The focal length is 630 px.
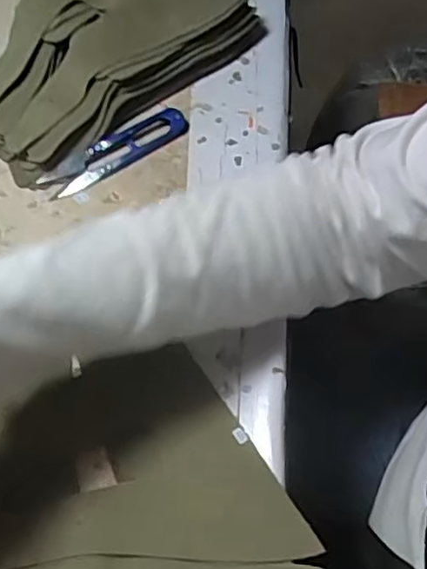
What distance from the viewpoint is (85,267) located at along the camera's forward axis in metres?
0.270

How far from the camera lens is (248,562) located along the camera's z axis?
0.999ft

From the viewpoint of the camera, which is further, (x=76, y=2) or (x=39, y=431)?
(x=76, y=2)

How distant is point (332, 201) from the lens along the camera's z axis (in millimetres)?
319

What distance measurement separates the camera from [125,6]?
0.459m

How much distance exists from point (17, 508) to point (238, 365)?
0.139m

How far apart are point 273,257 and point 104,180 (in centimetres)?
16.5

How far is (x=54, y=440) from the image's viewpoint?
349mm

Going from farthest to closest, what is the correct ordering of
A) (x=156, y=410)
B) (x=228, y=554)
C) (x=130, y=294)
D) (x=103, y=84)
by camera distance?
1. (x=103, y=84)
2. (x=156, y=410)
3. (x=228, y=554)
4. (x=130, y=294)

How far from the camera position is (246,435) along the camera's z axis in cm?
34.1

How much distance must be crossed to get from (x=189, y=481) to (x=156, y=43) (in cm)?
28.7

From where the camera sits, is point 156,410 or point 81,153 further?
point 81,153

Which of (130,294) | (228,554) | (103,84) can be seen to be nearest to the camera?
(130,294)

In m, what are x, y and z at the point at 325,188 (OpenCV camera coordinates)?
(0.058, -0.049, 0.320)

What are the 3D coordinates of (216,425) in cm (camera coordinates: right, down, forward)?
(0.2, 7.8, 34.5)

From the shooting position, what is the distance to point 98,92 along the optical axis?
437mm

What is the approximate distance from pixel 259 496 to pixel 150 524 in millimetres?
57

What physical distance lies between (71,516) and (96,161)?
0.233m

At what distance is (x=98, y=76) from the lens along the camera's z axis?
434 mm

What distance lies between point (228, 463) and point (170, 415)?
42mm

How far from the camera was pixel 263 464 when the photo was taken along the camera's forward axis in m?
0.333

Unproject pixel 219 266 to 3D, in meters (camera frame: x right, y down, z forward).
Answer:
(0.003, -0.008, 0.298)

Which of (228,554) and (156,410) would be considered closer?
(228,554)
